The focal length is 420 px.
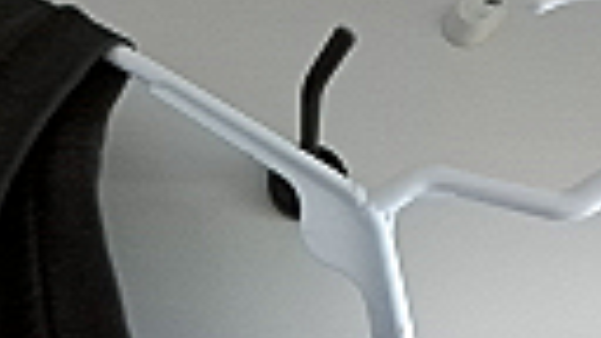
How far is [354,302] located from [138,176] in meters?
0.121

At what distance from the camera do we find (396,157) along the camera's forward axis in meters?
0.218

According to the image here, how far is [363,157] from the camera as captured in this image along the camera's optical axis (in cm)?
21.6

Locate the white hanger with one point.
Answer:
(349,208)

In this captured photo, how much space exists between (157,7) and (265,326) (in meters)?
0.190

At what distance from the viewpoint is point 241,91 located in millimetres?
231

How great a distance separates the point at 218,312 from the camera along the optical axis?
18.2 cm

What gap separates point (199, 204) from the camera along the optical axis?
20.3 centimetres

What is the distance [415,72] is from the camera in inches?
9.35

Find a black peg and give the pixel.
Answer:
(321, 82)

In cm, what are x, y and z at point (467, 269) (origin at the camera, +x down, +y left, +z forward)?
(4.8, -7.9, 19.5)

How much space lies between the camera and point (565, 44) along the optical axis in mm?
248

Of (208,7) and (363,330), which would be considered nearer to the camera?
(363,330)

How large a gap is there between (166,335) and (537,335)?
164 millimetres

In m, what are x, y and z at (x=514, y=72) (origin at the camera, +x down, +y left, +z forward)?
(-0.054, -0.120, 0.239)

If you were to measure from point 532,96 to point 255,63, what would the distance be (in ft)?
0.506

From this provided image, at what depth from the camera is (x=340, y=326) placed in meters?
0.182
